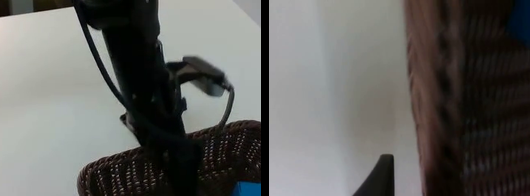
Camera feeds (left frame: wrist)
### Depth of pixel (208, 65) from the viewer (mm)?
540 millimeters from the camera.

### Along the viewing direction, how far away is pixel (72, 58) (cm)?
Around 79.9 centimeters.

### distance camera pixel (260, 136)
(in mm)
Pixel (260, 136) sits about 643 millimeters away.

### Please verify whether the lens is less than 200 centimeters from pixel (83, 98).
yep

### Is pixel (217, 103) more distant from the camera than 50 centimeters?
yep

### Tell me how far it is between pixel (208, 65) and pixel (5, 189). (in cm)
approx 30.7 centimeters

